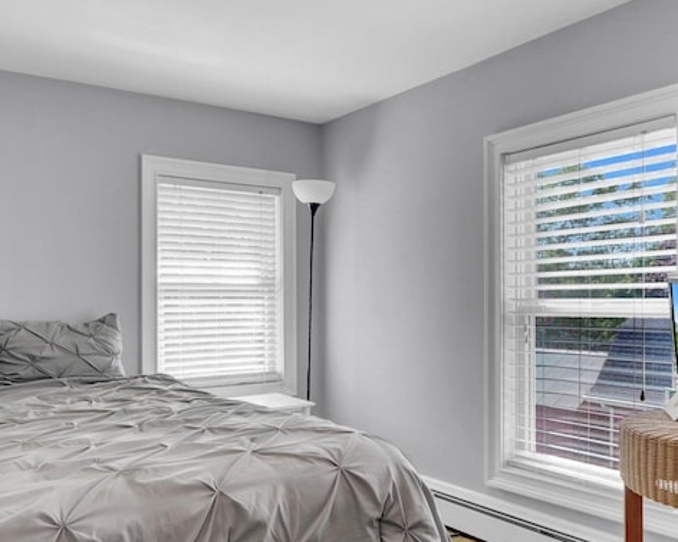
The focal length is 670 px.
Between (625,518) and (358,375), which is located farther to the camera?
(358,375)

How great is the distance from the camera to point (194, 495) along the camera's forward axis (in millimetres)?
1499

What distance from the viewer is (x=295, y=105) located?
14.3 ft

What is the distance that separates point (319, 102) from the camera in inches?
169

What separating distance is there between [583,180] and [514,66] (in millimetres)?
716

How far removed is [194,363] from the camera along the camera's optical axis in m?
4.20

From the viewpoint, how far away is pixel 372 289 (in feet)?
14.0

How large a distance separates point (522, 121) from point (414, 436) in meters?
1.87

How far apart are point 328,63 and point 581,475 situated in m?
2.42

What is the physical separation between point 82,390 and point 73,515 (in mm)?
1686

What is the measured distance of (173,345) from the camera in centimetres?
413

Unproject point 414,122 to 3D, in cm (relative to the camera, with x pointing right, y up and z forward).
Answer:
(45, 87, 398)

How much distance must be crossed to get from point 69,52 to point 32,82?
457mm

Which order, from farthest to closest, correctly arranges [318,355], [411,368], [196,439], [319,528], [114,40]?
[318,355] > [411,368] > [114,40] > [196,439] > [319,528]

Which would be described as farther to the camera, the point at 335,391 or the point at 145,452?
the point at 335,391

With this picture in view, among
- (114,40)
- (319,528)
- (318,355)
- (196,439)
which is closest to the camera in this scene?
(319,528)

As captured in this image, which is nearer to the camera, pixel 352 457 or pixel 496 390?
pixel 352 457

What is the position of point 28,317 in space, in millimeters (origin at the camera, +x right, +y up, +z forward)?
(-1683, -250, 3604)

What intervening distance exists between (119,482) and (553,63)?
2689 millimetres

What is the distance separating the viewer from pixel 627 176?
289 cm

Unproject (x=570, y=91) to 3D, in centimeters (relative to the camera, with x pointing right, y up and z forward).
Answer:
(106, 82, 310)

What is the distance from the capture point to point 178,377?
4126mm

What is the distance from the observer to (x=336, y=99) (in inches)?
166
